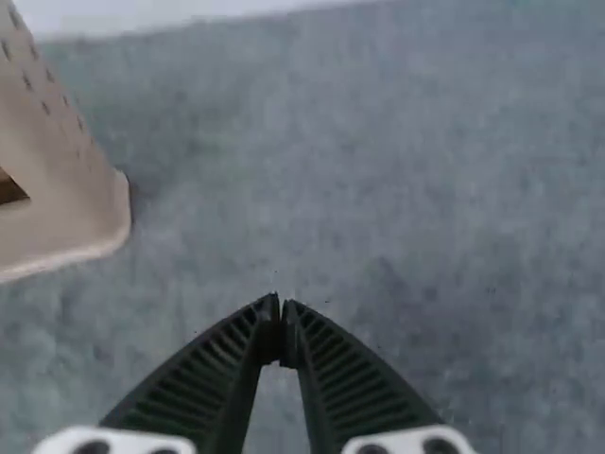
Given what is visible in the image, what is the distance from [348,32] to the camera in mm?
338

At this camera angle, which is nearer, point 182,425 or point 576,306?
point 182,425

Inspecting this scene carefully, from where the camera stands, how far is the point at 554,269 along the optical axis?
226 mm

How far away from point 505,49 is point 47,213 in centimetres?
31.6

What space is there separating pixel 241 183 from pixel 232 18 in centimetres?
17.5

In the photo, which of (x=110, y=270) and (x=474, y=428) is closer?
(x=474, y=428)

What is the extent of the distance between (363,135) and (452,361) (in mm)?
147

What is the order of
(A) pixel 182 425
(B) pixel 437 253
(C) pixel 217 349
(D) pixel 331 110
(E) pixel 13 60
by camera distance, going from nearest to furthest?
(A) pixel 182 425, (C) pixel 217 349, (E) pixel 13 60, (B) pixel 437 253, (D) pixel 331 110

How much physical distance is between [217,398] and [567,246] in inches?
8.54

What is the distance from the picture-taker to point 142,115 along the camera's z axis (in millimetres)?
311

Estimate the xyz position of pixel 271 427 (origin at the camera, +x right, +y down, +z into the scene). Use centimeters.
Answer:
(-1.2, 9.2, 19.7)

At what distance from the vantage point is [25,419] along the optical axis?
0.692ft

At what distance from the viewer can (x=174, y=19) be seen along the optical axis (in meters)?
0.374

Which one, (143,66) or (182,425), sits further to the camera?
(143,66)

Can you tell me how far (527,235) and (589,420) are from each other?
0.309 feet

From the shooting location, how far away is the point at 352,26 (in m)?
0.341

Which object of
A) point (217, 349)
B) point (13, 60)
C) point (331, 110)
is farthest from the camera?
point (331, 110)

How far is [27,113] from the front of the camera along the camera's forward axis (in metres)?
0.185

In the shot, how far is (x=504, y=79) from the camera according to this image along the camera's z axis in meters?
0.297

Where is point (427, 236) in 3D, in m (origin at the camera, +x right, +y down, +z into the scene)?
(0.071, 0.007, 0.236)

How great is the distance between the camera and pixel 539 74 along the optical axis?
0.963 feet

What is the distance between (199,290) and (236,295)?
2.1 cm

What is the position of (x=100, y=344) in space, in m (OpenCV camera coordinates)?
(-0.105, 0.064, 0.228)
